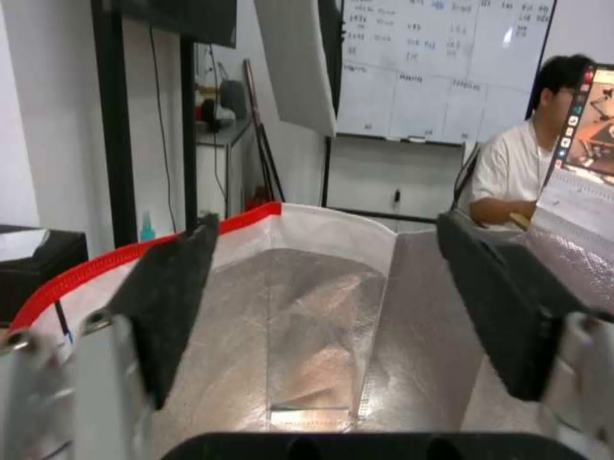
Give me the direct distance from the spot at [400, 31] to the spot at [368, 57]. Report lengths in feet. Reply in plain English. Around 0.9 ft, point to point.
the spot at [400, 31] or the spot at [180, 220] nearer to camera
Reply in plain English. I'd say the spot at [180, 220].
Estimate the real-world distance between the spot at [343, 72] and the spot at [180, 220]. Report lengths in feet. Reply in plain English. I'd say 5.3 ft.
